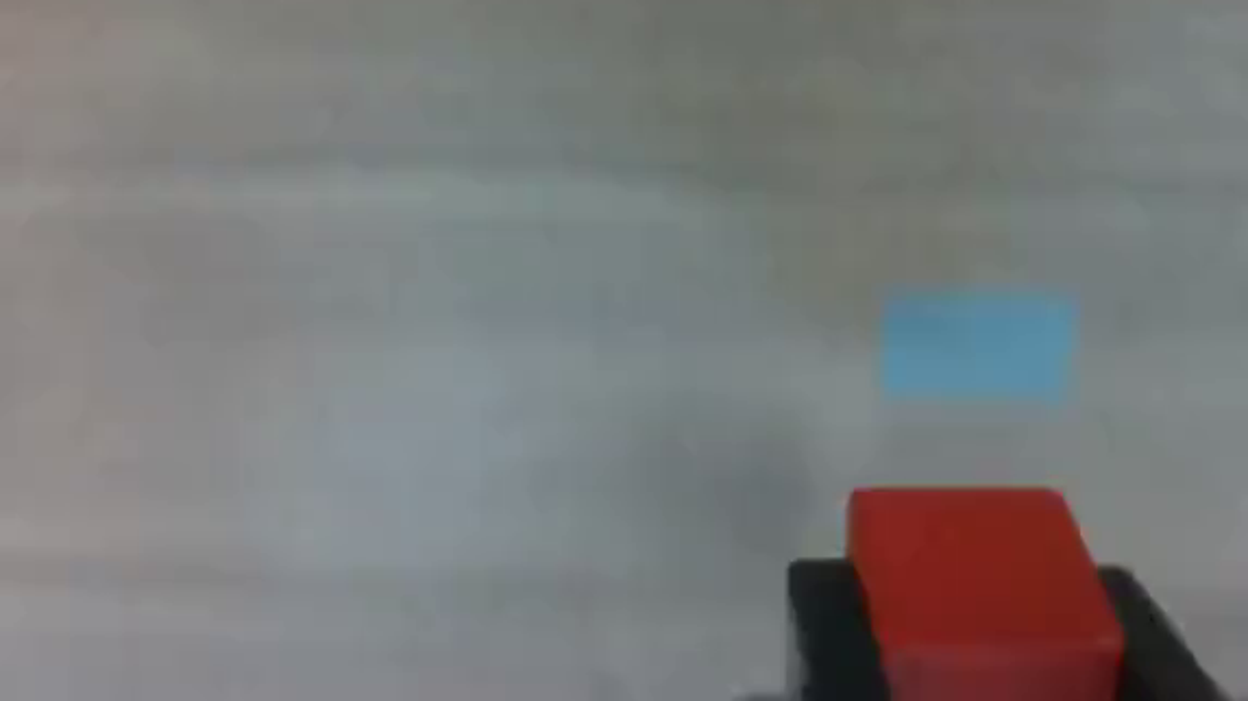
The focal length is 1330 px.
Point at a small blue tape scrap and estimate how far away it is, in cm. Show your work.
Pixel: (955, 347)
Edge pixels: (883, 346), (1074, 346)
Span in pixels = 1074 - 883 = 191 px
True span ≈ 2.8 cm
Distance from the camera = focal length × true span / span in pixels = 1330 × 2.8 / 191 = 19.5 cm
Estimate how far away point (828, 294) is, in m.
0.192
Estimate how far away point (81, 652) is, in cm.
23.1
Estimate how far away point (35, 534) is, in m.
0.218
